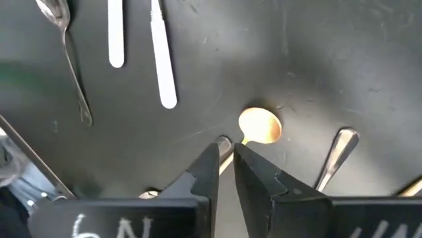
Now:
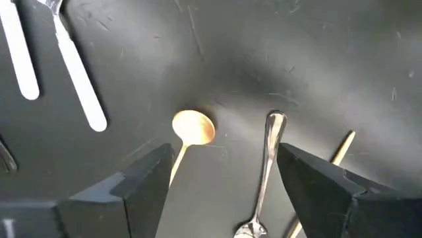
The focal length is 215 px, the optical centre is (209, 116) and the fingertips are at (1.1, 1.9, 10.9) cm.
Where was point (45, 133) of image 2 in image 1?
[120, 100]
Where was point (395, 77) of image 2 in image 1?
out of view
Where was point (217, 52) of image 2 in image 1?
[301, 56]
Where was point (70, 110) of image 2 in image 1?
[146, 83]
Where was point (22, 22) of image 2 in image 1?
out of view
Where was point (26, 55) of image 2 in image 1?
[121, 26]
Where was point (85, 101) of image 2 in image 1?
[162, 79]
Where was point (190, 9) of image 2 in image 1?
[285, 9]
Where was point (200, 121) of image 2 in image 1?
[270, 122]
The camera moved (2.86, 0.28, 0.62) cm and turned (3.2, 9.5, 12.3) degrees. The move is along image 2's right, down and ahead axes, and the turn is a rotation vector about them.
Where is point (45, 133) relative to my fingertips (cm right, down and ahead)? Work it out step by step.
In image 1: (120, 100)
Lens distortion: small
Corrected for the turn = (120, 100) rotated by (-3.2, -9.5, -12.3) degrees = (75, 136)
Shift in x = 75 − 45 = 30 px
Pixels from centre = 75 − 209 = -134 px
Depth = (focal length × move right − pixels from centre × move ahead) / shift = (215 × 2.86 − (-134) × 0.62) / 30 = (614.9 − (-83.08)) / 30 = 697.98 / 30 = 23.3 cm
Right of the camera ≈ -18.1 cm
Down from the camera ≈ 1.9 cm
From the fingertips = (right, down, depth) − fingertips = (-18.1, 1.9, 23.3) − (1.1, 1.9, 10.9) = (-19.2, 0.0, 12.4) cm
Is that point where the fingertips would close? no
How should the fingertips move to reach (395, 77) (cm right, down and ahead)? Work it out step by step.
In image 1: out of view, so can't triangulate
Estimated depth ≈ 17.5 cm
Right of the camera ≈ 15.4 cm
Down from the camera ≈ -3.3 cm
From the fingertips = (right, down, depth) − fingertips = (15.4, -3.3, 17.5) − (1.1, 1.9, 10.9) = (14.3, -5.2, 6.6) cm
Is that point where the fingertips would close? no
